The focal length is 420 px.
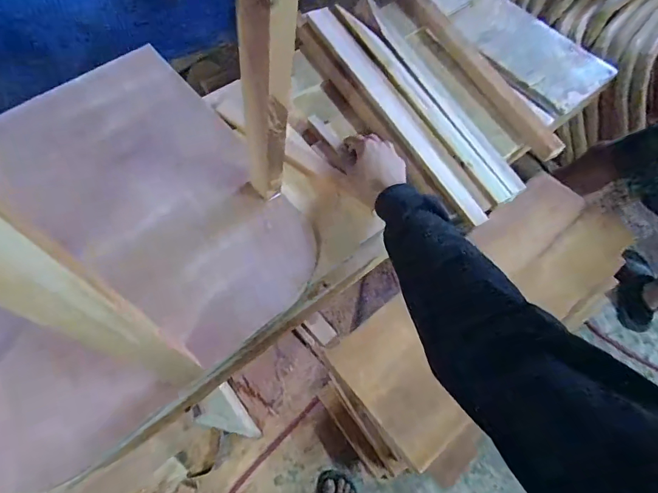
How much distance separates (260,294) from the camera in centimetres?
53.1

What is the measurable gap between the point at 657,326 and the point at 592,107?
2.434ft

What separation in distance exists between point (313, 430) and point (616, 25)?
1625 mm

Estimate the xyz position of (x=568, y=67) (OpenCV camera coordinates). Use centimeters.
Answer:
(44.2, -33.3, 76.4)

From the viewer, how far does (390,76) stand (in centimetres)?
69.9

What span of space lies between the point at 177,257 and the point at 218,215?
0.315 ft

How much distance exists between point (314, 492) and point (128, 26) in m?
1.183

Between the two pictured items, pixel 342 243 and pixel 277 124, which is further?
pixel 342 243

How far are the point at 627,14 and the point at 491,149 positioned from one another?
48.18 inches

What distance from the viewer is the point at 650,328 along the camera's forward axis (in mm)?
1347

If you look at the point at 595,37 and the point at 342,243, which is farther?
the point at 595,37

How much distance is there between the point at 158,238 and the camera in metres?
0.545

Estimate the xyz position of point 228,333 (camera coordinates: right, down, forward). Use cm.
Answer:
(-12.2, 10.2, 50.3)

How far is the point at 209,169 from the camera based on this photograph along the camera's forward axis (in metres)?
0.623

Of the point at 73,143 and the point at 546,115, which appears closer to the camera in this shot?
the point at 73,143

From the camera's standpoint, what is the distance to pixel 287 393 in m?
1.221

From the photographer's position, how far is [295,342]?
4.212ft

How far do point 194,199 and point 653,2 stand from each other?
170.9 centimetres

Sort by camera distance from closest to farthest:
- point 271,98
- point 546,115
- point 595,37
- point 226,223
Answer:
1. point 271,98
2. point 226,223
3. point 546,115
4. point 595,37

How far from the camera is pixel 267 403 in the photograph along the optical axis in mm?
1217

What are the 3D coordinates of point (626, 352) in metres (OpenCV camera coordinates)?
(0.902, 0.318, 1.326)

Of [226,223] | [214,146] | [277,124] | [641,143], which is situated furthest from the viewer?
[641,143]

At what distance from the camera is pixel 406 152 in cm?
64.1
